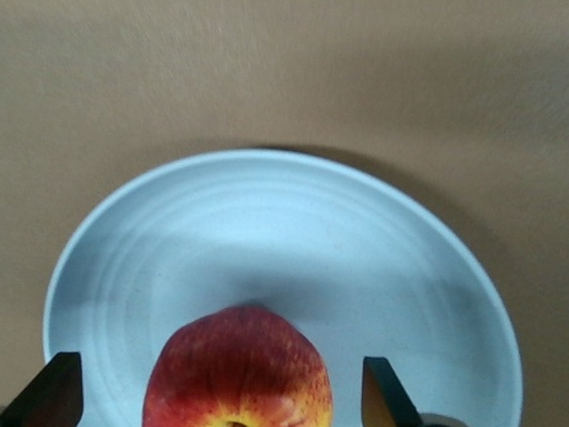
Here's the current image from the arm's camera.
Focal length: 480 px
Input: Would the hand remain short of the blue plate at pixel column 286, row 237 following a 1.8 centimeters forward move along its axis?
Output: Yes
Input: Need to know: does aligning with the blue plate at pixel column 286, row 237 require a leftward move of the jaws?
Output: No
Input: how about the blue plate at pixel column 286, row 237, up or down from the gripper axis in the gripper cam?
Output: up
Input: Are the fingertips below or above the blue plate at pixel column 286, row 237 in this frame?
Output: Below
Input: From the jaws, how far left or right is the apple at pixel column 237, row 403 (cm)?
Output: 0.5 to the right
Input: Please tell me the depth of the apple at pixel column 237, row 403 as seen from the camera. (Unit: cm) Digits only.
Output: 15.6
